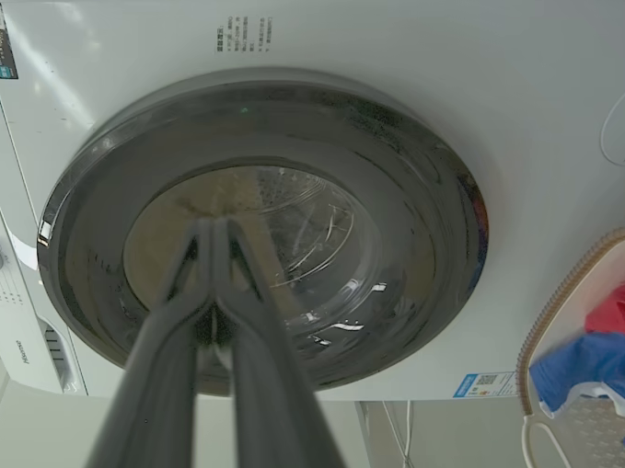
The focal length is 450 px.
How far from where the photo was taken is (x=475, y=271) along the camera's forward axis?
1.771 feet

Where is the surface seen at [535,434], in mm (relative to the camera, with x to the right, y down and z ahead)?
(253, 233, 604)

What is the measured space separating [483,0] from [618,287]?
323 millimetres

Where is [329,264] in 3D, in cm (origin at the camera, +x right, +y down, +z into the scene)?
(1.8, 3.9, 61.6)

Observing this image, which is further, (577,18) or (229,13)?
(577,18)

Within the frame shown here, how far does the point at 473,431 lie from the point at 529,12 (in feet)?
2.90

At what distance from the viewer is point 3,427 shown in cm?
123.2

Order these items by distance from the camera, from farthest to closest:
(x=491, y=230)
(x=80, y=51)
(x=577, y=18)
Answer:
(x=491, y=230)
(x=577, y=18)
(x=80, y=51)

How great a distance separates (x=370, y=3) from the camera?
14.78 inches

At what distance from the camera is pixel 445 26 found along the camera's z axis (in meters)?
0.40

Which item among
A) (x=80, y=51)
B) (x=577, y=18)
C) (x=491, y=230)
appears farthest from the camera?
(x=491, y=230)

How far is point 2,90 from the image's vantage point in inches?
14.04

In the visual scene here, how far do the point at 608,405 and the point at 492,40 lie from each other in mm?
470

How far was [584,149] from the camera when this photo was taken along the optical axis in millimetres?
515

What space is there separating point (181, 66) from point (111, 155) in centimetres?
9.9

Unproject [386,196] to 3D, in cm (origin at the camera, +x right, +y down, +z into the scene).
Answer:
(6.8, -3.8, 46.8)

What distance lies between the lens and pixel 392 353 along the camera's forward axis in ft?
2.10

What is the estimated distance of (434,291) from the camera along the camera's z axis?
56.3 centimetres

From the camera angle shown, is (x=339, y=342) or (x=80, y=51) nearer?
(x=80, y=51)

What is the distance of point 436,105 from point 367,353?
337mm

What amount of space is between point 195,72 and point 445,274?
0.34m

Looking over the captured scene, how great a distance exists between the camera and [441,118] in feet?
1.50

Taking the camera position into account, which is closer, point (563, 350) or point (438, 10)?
point (438, 10)
